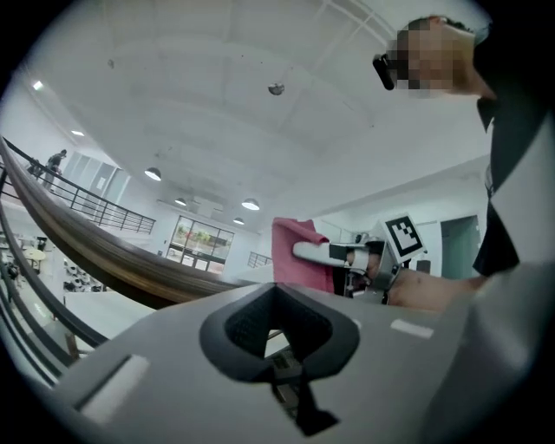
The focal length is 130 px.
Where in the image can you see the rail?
[104,252]

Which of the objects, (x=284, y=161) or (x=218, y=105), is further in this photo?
(x=284, y=161)

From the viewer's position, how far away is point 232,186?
195.87 inches

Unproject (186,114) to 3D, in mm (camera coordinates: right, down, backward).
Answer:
(-2102, -2548, -2199)

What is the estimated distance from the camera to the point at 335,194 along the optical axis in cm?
220.1

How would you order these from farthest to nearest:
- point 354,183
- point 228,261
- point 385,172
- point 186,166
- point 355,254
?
point 228,261
point 186,166
point 354,183
point 385,172
point 355,254

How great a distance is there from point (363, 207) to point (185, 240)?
8025 millimetres

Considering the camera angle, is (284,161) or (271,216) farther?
(271,216)

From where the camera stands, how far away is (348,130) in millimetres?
2074

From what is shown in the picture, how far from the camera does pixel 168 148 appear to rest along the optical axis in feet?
10.30

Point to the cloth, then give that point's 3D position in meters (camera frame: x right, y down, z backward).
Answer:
(290, 272), at (0.025, 0.082, -0.204)

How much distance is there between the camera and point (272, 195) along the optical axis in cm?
512.6

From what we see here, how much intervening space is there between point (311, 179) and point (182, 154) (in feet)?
13.51

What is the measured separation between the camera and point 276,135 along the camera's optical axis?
266.1 cm

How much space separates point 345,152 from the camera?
7.224 ft

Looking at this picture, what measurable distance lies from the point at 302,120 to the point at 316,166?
120.9 cm

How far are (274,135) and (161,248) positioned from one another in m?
7.10

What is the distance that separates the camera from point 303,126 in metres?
2.29

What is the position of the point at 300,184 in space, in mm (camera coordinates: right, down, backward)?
(724, -1107, -3711)
